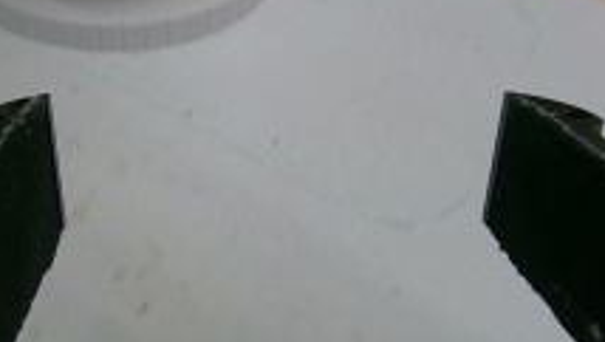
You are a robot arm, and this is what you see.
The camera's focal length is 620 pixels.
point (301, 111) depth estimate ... 262 mm
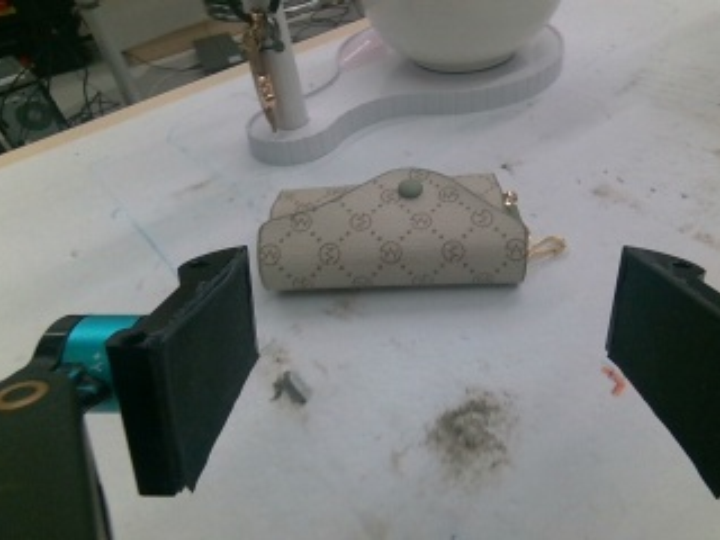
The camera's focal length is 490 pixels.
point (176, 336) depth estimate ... 73 mm
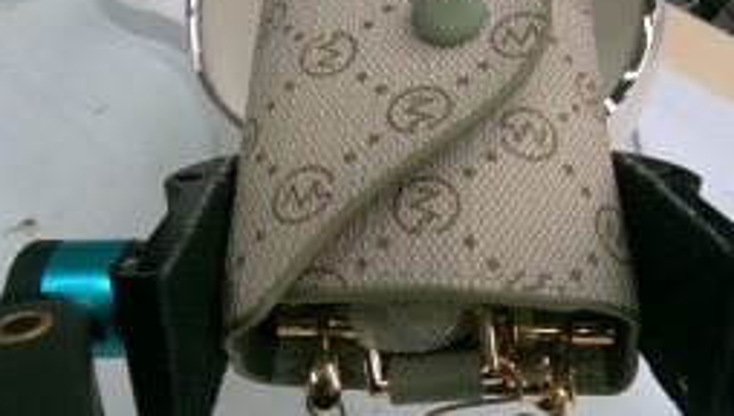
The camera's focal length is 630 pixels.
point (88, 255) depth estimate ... 84 mm
